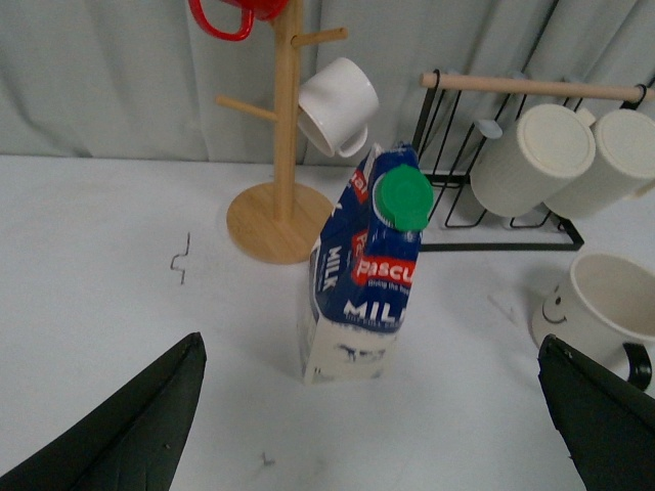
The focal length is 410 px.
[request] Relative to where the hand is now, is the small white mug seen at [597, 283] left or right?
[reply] Easy: right.
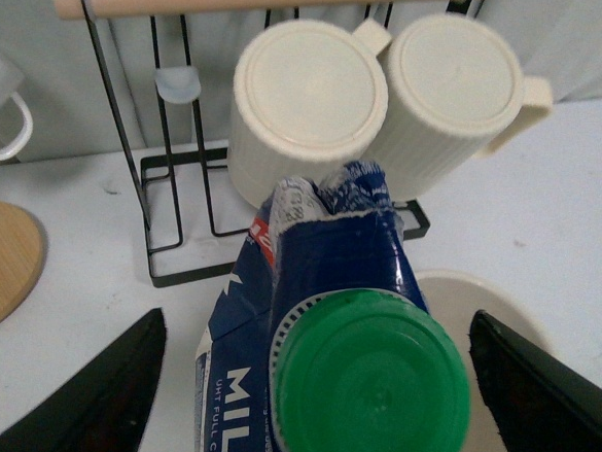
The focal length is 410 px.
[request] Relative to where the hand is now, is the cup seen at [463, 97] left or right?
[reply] Easy: right.
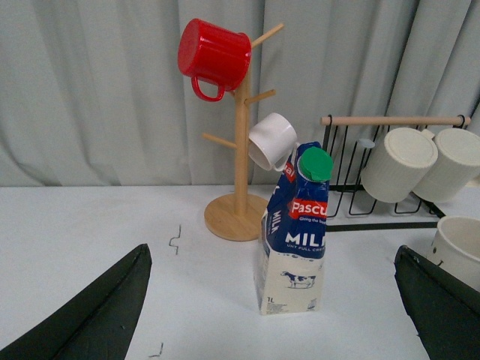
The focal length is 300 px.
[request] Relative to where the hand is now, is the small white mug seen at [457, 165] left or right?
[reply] Easy: right.
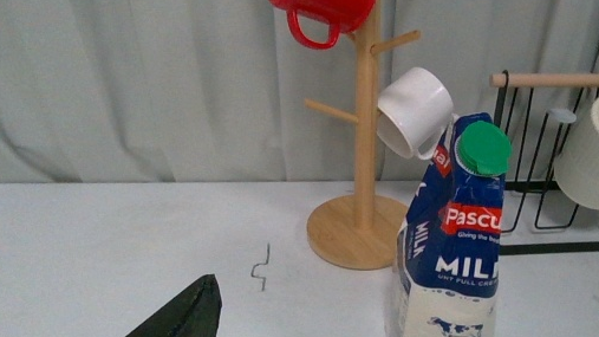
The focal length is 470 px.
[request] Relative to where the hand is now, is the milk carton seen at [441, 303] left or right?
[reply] Easy: right.
